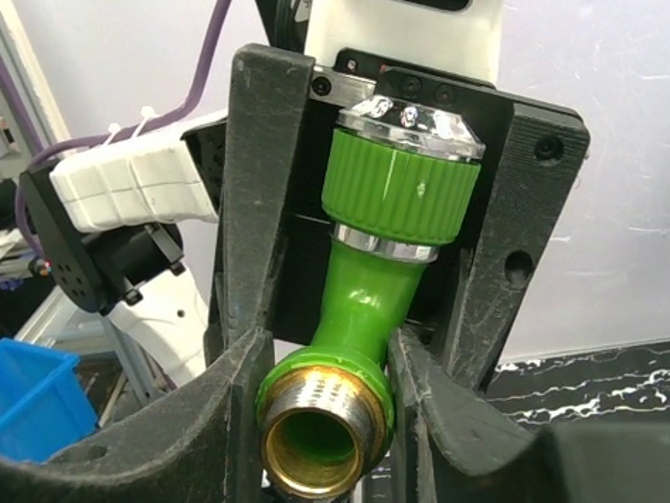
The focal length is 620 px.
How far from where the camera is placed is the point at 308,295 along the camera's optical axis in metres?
0.181

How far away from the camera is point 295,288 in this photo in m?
0.181

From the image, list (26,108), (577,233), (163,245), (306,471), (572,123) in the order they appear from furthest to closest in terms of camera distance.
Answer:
1. (577,233)
2. (26,108)
3. (163,245)
4. (572,123)
5. (306,471)

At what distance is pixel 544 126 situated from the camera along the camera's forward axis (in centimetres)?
16.2

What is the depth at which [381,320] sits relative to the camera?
0.488ft

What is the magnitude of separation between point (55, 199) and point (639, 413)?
62.5 centimetres

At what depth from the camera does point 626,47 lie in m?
0.644

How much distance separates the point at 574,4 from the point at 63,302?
3.144ft

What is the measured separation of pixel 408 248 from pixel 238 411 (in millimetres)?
59

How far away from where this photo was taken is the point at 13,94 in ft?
2.194

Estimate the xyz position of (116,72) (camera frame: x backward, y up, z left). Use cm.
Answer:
(-68.8, 19.6, 23.9)

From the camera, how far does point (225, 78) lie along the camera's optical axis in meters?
0.693

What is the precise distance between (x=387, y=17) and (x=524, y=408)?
62.3 centimetres

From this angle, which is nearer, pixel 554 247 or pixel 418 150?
pixel 418 150

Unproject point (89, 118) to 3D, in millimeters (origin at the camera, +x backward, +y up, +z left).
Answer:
(-715, 152, 279)

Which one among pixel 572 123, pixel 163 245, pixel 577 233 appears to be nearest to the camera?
pixel 572 123

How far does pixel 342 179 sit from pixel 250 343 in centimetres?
4.5

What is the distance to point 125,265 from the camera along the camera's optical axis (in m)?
0.487

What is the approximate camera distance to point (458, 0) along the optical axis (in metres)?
0.173

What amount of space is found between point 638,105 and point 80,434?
0.796 metres

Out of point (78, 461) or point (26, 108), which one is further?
point (26, 108)

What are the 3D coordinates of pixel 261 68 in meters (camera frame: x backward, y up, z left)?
(-0.165, 0.048, 0.019)
